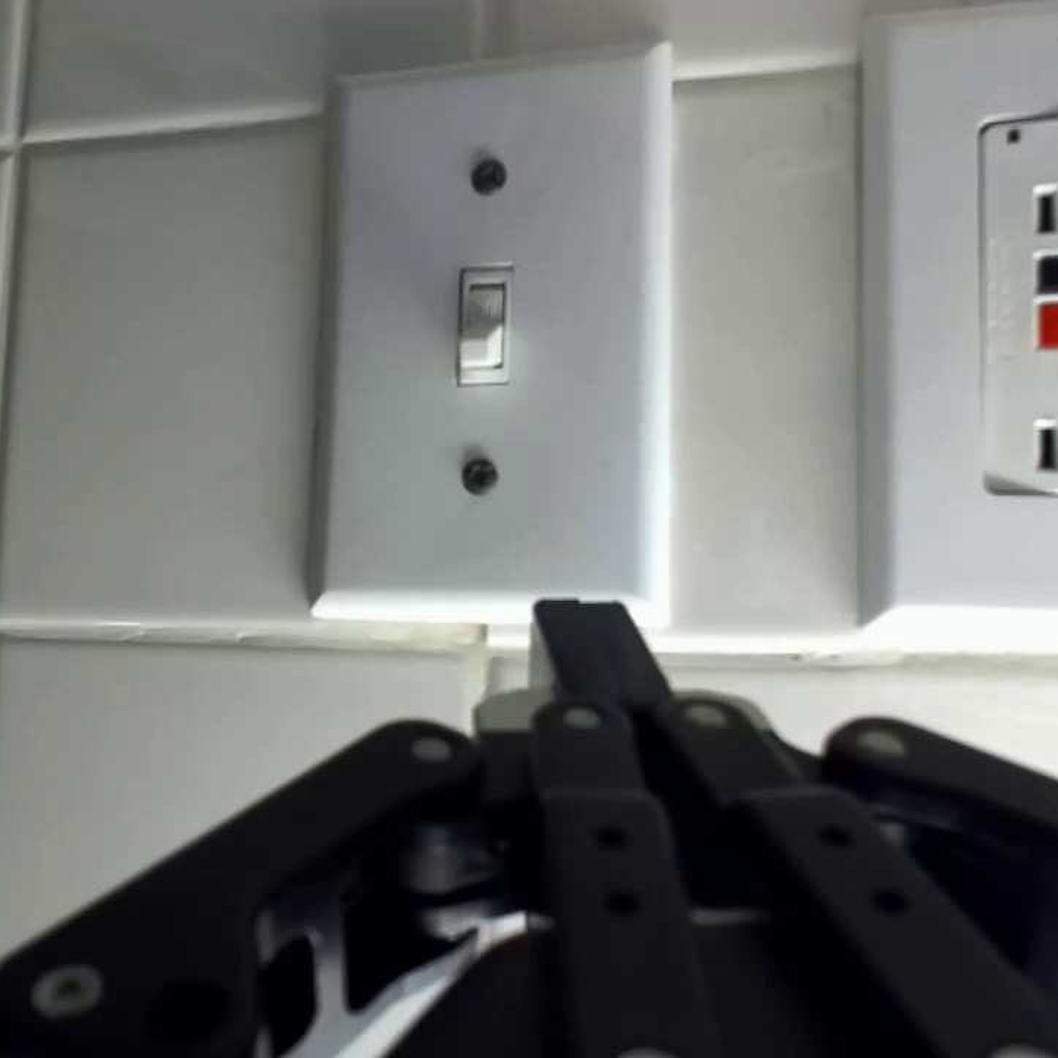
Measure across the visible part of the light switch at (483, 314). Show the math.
Physical span ~ 2.3 cm
Edge pixels: (481, 383), (486, 267)
Span in pixels = sqrt((486 - 481)**2 + (383 - 267)**2) = 116 px
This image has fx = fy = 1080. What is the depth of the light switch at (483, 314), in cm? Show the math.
Distance = focal length * physical span / span in pixels = 1080 * 2.3 / 116 = 21.4 cm
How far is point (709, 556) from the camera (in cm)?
19.8
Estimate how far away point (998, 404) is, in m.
0.183
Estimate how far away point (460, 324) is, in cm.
21.0
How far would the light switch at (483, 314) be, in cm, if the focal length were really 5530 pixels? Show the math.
Distance = focal length * physical span / span in pixels = 5530 * 2.3 / 116 = 109.6 cm
